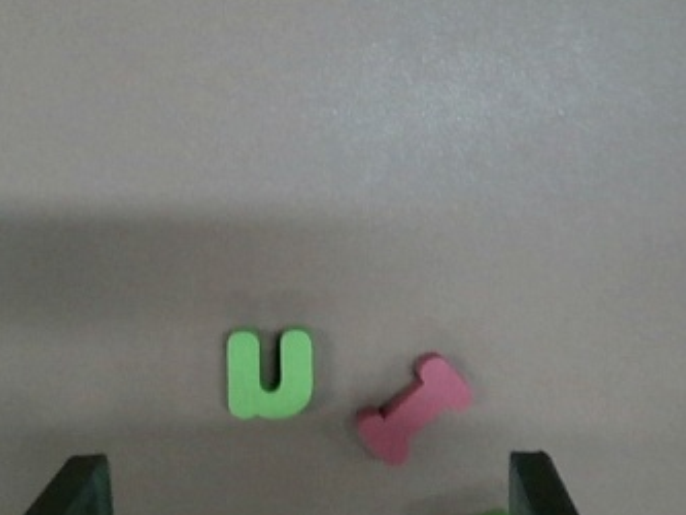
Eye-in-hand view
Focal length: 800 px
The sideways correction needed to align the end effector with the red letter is 2.6cm to the right.
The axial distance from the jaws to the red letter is 5.6cm.
